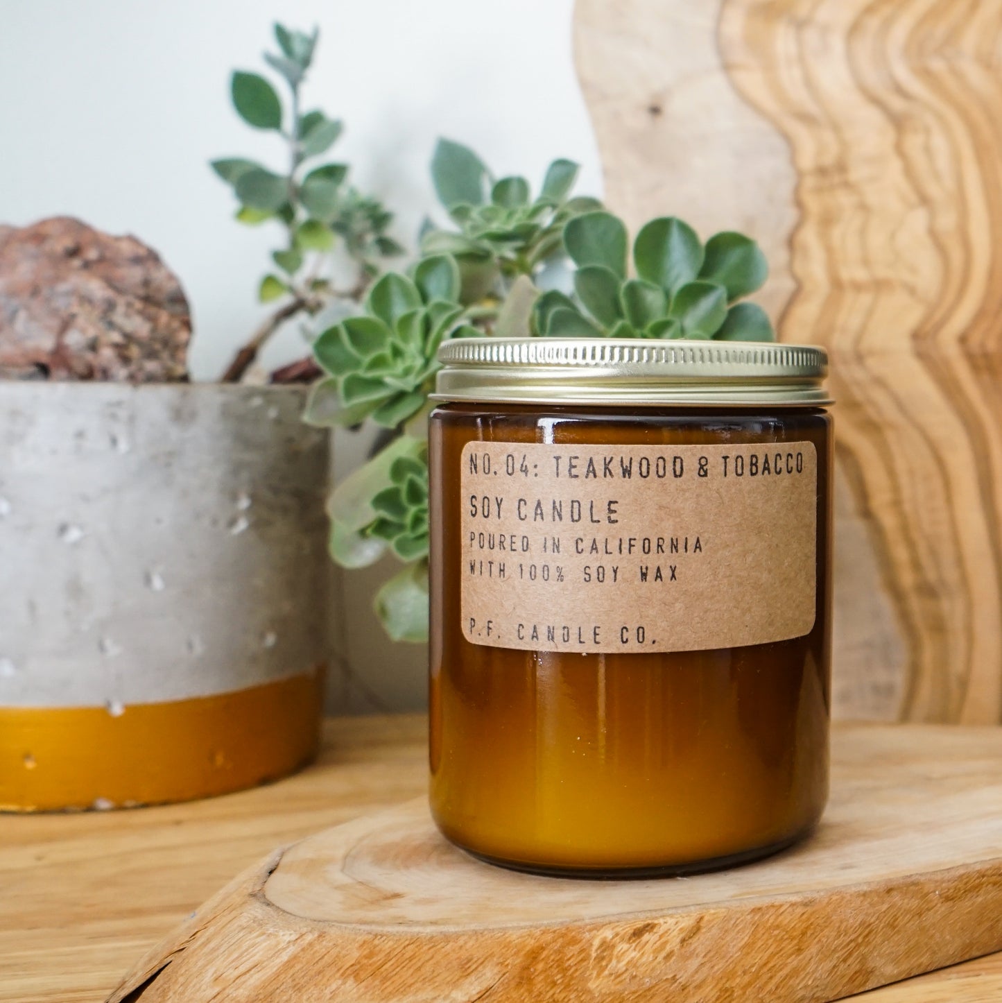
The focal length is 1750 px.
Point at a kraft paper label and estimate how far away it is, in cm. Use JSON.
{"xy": [638, 544], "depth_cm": 31.0}
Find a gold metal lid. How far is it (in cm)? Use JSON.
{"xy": [630, 373], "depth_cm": 30.9}
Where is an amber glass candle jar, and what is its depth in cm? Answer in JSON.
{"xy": [629, 603], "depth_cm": 30.9}
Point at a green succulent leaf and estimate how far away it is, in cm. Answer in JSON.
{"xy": [369, 483], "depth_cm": 39.8}
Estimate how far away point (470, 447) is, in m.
0.32
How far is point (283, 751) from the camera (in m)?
0.42
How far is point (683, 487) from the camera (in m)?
0.31
